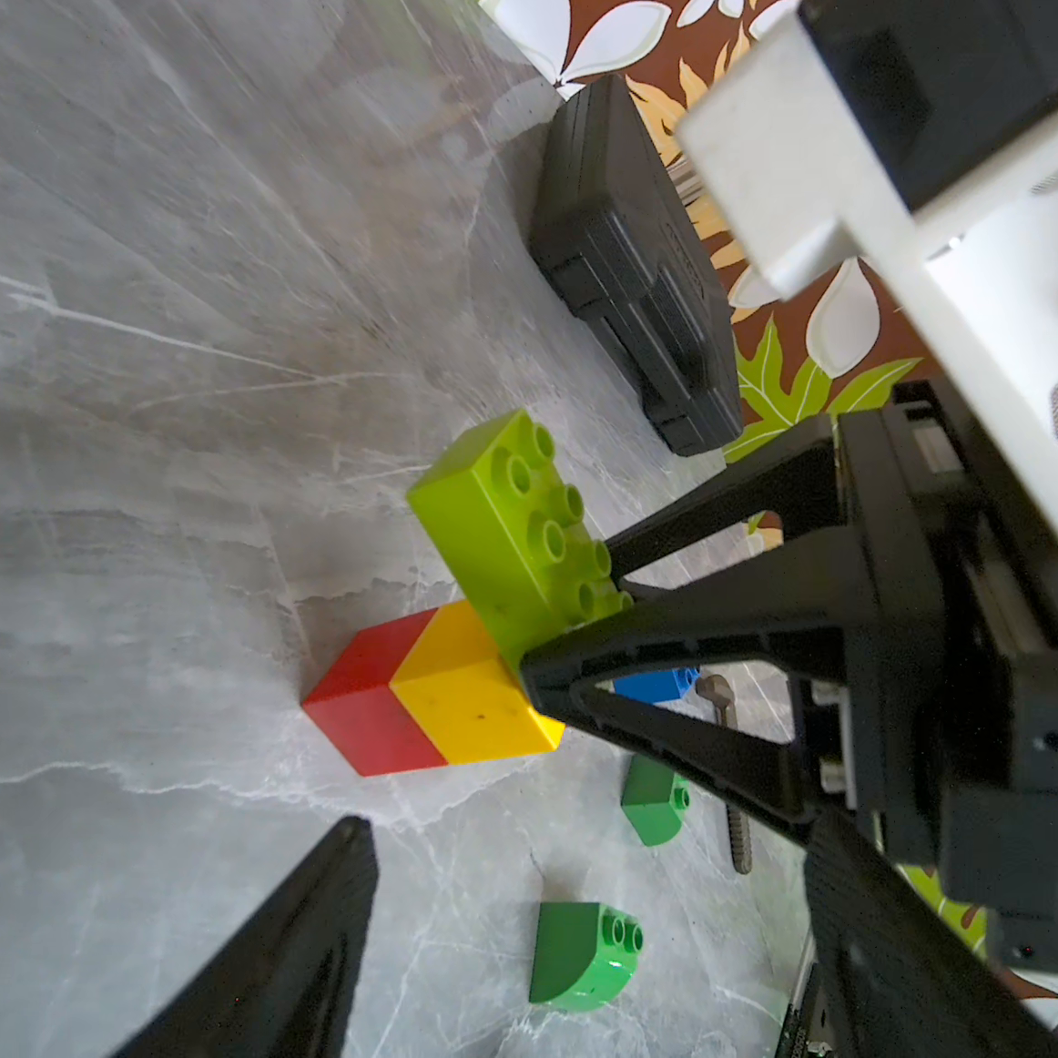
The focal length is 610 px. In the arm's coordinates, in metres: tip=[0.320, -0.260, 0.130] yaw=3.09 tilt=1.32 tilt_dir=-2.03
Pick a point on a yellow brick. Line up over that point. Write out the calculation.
Yellow brick: at (458, 687)
Where the gripper would land: (179, 897)
Gap right in the image ≈ 0.021 m
Gap up in the image ≈ 0.042 m
Image right, in the arm's axes = (cos(yaw), sin(yaw)) = (cos(3.09), sin(3.09)) = (-0.999, 0.052)
Image up, in the arm's axes = (-sin(yaw), cos(yaw)) = (-0.052, -0.999)
Move = gap right × image right + gap up × image up = 0.021 × (-0.999, 0.052) + 0.042 × (-0.052, -0.999) = (-0.023, -0.041) m
Target = tip + move = (0.320, -0.260) + (-0.023, -0.041) = (0.297, -0.301) m
Length of the move = √((-0.023)² + (-0.041)²) = 0.047 m
Lined up before the move (within 0.02 m)? 0.047 ≥ 0.02, so no
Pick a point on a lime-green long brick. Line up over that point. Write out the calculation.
Lime-green long brick: at (494, 505)
Where the gripper would land: (179, 897)
Gap right in the image ≈ -0.014 m (measured parallel to the ground, though from here the point appears right of the landing spot)
Gap up in the image ≈ 0.059 m
Image right, in the arm's axes = (cos(yaw), sin(yaw)) = (cos(3.09), sin(3.09)) = (-0.999, 0.052)
Image up, in the arm's axes = (-sin(yaw), cos(yaw)) = (-0.052, -0.999)
Move = gap right × image right + gap up × image up = -0.014 × (-0.999, 0.052) + 0.059 × (-0.052, -0.999) = (0.011, -0.060) m
Target = tip + move = (0.320, -0.260) + (0.011, -0.060) = (0.331, -0.320) m
Length of the move = √(0.011² + (-0.060)²) = 0.061 m
Lined up before the move (within 0.02 m)? 0.061 ≥ 0.02, so no
